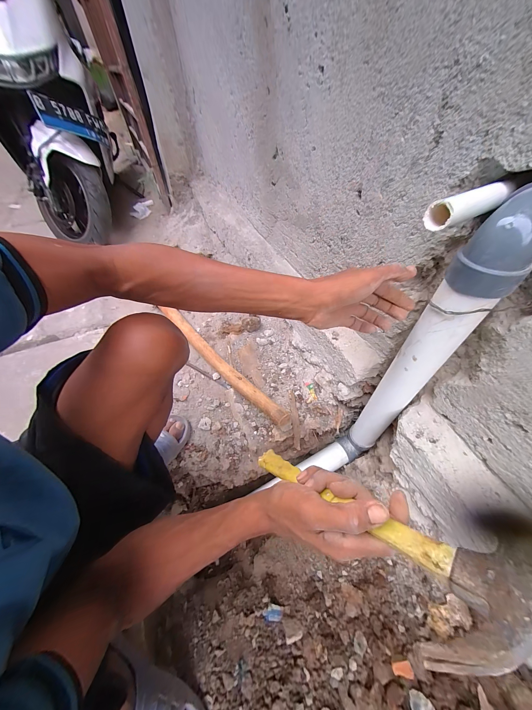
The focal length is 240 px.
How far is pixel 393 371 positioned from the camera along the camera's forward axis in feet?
1.34

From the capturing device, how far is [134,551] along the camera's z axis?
0.960ft

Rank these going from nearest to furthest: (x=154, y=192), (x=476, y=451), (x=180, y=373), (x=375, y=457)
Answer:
1. (x=476, y=451)
2. (x=375, y=457)
3. (x=180, y=373)
4. (x=154, y=192)

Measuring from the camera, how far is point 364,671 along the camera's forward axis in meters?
0.34

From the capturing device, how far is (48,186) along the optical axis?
1.13 metres

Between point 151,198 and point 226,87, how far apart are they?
43.32 inches

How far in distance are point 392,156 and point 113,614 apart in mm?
642

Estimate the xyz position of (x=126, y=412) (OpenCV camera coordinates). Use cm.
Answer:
(-17.5, 7.2, 30.0)

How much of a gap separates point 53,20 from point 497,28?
1.80 metres

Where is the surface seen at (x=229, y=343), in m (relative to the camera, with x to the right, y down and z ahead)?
(-0.115, -0.037, 0.757)

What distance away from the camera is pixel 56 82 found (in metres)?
1.04

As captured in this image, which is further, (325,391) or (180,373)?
(180,373)

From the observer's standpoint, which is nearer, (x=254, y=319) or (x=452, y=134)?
(x=452, y=134)

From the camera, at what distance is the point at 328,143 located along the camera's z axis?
0.43 m

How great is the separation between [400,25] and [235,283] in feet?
1.14

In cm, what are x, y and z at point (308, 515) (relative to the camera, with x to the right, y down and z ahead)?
(3.8, 14.3, 21.4)

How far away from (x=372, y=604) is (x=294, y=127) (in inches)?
35.52

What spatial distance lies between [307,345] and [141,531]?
1.685ft

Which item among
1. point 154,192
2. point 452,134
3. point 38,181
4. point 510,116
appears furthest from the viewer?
point 154,192

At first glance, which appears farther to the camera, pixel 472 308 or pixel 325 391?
pixel 325 391

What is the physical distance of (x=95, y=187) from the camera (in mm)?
1151

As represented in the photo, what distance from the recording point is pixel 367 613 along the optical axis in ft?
1.28

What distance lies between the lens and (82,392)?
0.30m
